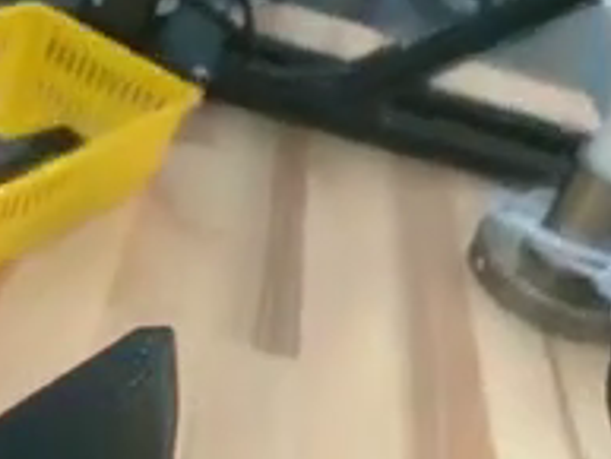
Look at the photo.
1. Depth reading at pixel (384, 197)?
approximately 59.5 cm
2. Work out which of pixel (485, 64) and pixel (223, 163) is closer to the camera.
pixel (223, 163)
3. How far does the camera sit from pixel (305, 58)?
approximately 66.7 cm
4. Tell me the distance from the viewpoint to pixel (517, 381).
approximately 49.1 cm
